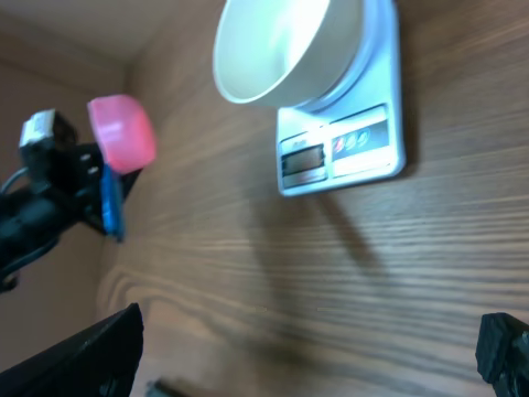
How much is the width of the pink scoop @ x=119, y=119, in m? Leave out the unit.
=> 0.048
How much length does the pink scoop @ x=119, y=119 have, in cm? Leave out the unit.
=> 7.0
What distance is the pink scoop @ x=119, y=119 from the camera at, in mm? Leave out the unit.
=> 319
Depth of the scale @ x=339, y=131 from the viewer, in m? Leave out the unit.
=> 0.340
